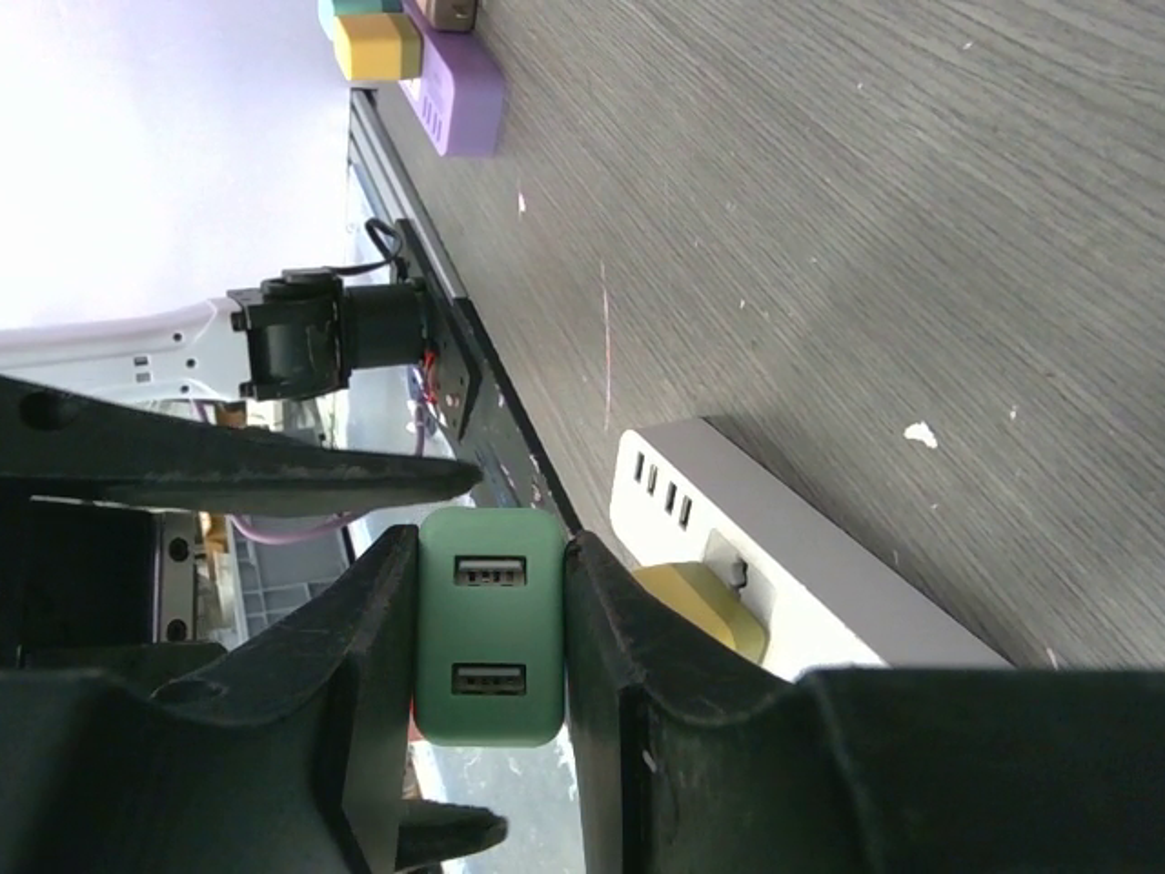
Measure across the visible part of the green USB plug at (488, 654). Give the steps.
True span ≈ 3.9 cm
Endpoints: (488, 746), (490, 509)
Apparent span = √((490 − 488)² + (746 − 509)²) = 237 px
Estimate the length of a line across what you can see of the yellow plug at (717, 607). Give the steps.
True span ≈ 4.0 cm
Endpoints: (658, 566), (767, 641)
Apparent span = √((767 − 658)² + (641 − 566)²) = 132 px
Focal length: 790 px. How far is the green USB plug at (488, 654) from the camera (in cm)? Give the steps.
Distance from the camera = focal length × true span / apparent span = 790 × 3.9 / 237 = 13.0 cm
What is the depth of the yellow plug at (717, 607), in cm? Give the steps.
Distance from the camera = focal length × true span / apparent span = 790 × 4.0 / 132 = 23.9 cm
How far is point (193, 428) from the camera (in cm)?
14.7
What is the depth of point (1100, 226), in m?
0.163
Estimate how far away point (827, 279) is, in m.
0.236
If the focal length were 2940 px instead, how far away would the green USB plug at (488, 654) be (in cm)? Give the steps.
Distance from the camera = focal length × true span / apparent span = 2940 × 3.9 / 237 = 48.4 cm
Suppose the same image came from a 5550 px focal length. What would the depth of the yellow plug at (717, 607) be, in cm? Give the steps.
Distance from the camera = focal length × true span / apparent span = 5550 × 4.0 / 132 = 168.2 cm
